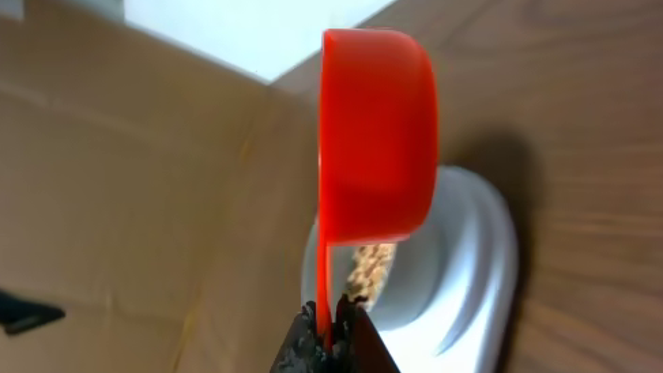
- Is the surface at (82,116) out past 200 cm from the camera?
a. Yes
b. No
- b. No
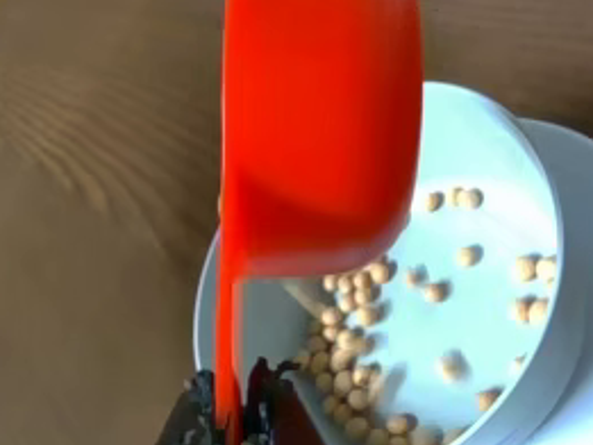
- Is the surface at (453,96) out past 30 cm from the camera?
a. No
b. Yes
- a. No
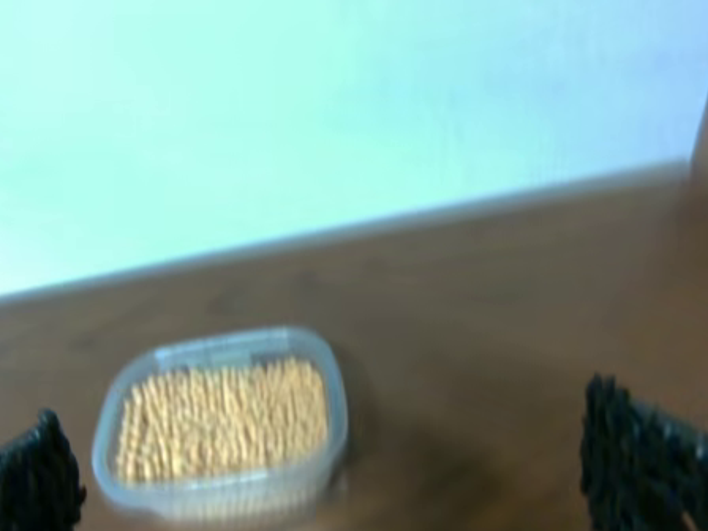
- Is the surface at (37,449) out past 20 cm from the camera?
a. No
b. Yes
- a. No
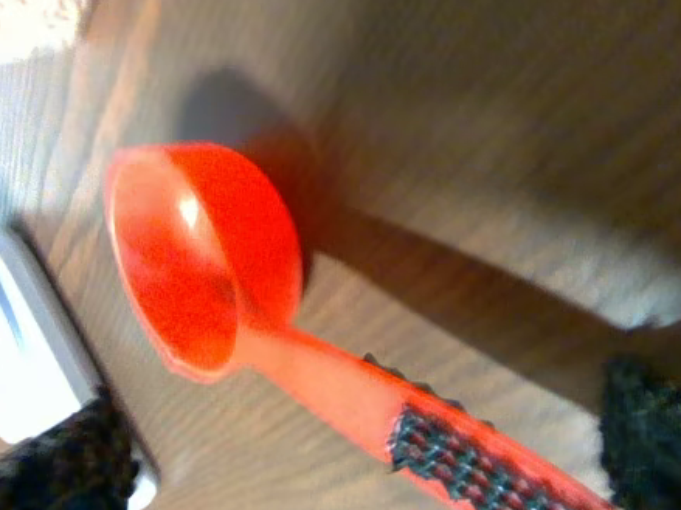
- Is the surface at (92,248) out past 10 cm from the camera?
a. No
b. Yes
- b. Yes
